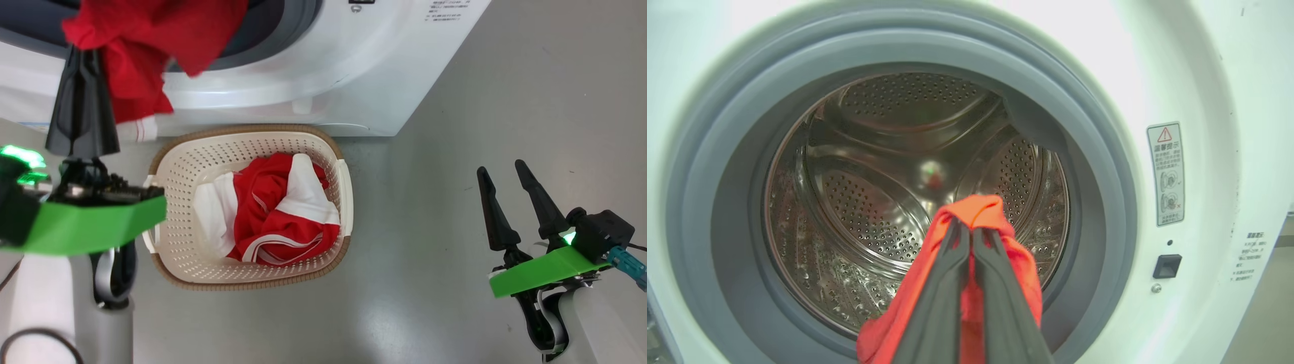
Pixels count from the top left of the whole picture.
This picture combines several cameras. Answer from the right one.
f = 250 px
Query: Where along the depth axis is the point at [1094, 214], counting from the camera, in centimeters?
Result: 18 centimeters.
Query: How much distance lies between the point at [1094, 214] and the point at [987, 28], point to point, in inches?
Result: 6 inches.
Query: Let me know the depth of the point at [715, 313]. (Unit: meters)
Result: 0.17 meters.
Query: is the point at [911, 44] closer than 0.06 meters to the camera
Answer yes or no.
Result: No.
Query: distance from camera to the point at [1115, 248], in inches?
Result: 7 inches.
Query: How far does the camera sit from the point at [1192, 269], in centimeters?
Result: 19 centimeters.
